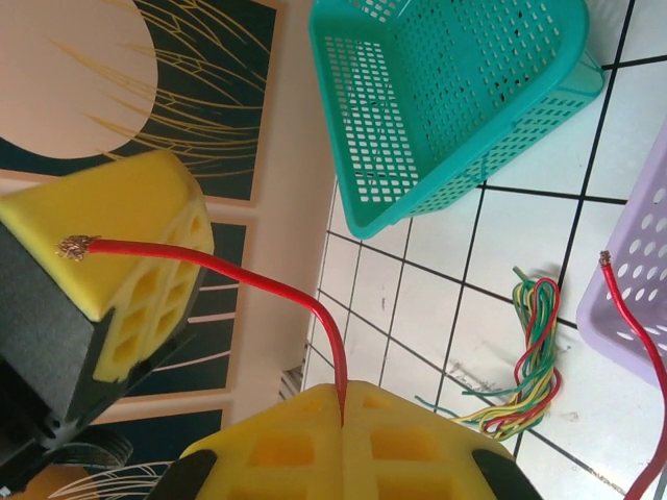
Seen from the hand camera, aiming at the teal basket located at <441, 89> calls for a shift up.
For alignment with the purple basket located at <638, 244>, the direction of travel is right.
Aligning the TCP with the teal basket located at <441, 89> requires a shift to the right.
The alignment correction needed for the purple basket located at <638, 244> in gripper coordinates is 17.0 cm to the right and 2.6 cm down.
